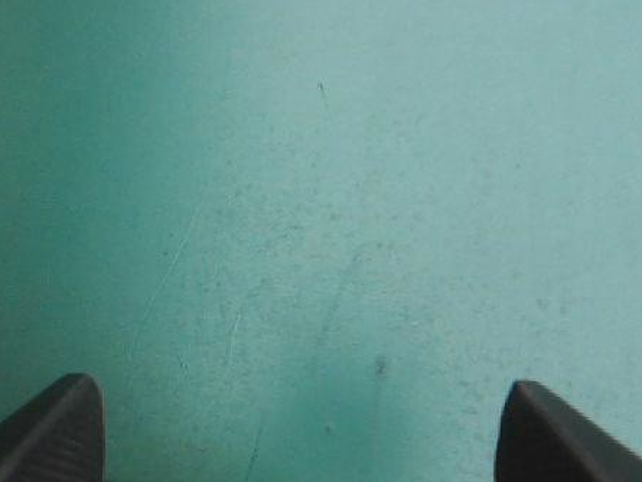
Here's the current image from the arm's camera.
Q: Between the spot at [634, 217] and the teal-green cover @ [410, 145], how far is it?
A: 11.2 cm.
Q: Find the depth of the teal-green cover @ [410, 145].
A: 36.3 cm.
Q: closest to cam between the spot at [468, 49] and the spot at [522, 446]?
A: The spot at [522, 446].
Q: Please compute the straight-line distance between the spot at [522, 446] and the spot at [482, 277].
A: 24.1 cm.
